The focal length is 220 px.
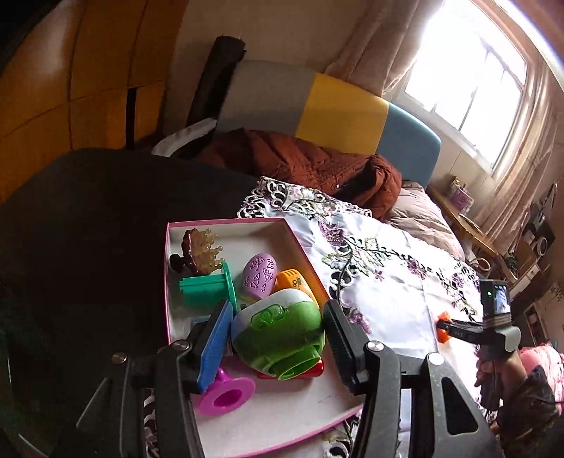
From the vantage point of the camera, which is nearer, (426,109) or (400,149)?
(400,149)

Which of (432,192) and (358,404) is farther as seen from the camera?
(432,192)

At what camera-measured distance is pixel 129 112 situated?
0.765m

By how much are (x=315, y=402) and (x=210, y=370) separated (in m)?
0.183

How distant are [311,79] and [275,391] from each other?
42.96 inches

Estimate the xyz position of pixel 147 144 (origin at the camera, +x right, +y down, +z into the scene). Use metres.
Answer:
(-0.777, -0.612, 1.027)

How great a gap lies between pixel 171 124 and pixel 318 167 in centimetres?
103.6

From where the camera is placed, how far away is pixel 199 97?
0.868 metres

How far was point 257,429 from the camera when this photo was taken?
0.509 ft

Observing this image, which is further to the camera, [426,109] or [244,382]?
[426,109]

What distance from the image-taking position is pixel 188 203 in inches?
14.84

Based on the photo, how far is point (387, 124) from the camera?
817 millimetres

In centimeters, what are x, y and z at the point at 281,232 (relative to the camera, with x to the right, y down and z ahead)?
(0.7, -2.2, 35.8)

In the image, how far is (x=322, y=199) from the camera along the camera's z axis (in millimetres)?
487

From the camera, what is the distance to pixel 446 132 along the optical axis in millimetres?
976

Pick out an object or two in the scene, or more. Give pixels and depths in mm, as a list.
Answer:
- brown jacket (317, 169): 740 mm
- magenta cup (227, 391): 158 mm
- purple egg (259, 275): 264 mm

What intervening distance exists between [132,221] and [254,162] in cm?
48.0

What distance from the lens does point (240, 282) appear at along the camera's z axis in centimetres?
26.0
